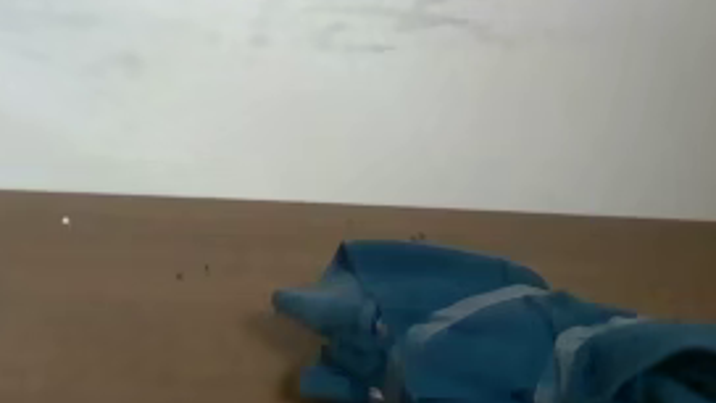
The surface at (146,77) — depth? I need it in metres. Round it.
approx. 0.59 m
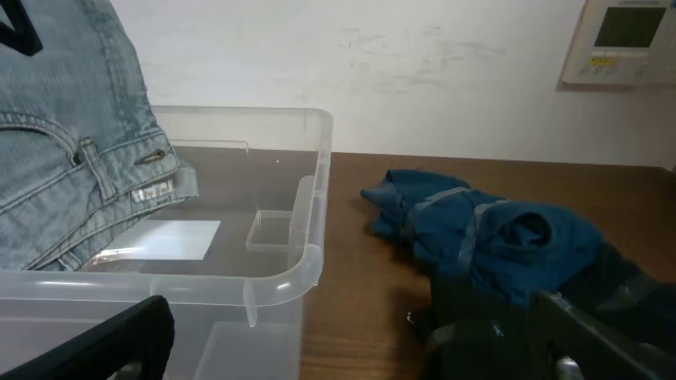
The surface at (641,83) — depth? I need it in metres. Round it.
approx. 0.54 m
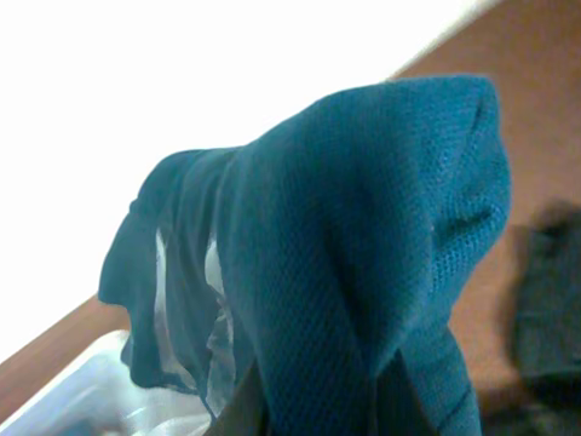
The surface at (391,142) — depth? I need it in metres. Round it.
approx. 0.07 m
